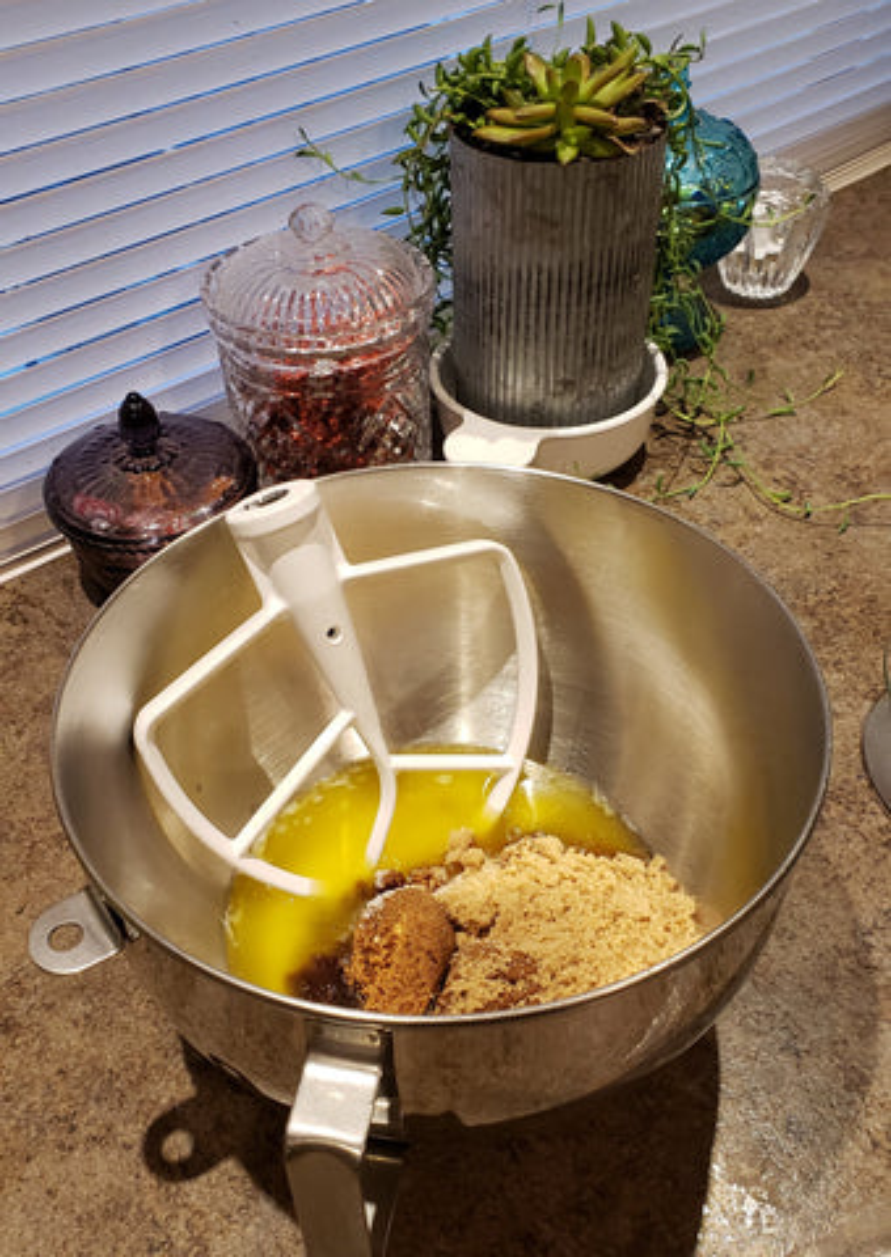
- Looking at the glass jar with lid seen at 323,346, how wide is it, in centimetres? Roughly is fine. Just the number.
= 10
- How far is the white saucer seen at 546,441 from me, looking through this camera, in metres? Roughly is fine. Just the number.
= 0.92
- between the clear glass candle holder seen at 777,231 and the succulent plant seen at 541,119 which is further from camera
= clear glass candle holder
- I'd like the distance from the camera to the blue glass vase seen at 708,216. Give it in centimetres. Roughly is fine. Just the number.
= 100
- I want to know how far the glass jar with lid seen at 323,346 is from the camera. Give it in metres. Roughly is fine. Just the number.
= 0.86
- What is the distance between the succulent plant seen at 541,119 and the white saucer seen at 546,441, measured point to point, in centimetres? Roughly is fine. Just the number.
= 17
